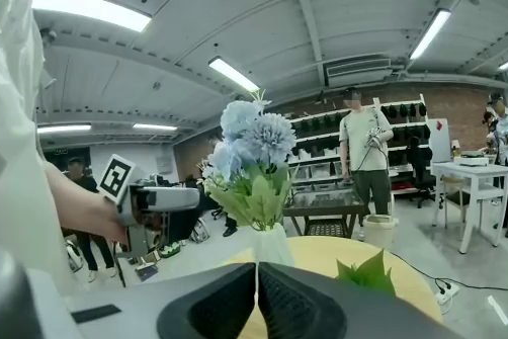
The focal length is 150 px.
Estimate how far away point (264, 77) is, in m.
2.809
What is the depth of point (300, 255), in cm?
47.3
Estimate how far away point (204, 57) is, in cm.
186.5
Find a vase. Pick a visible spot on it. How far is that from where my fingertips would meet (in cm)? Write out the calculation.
Where the fingertips would meet: pixel (251, 262), depth ≈ 10.7 cm
Vase: pixel (269, 243), depth ≈ 20.8 cm
Forward = object depth - fingertip depth = 20.8 - 10.7 = 10.1 cm
Right of the fingertips ≈ 2.0 cm
Down from the fingertips ≈ 2.2 cm
Straight-line distance = √(forward² + right² + down²) = √(10.1² + 2.0² + 2.2²) = 10.5 cm
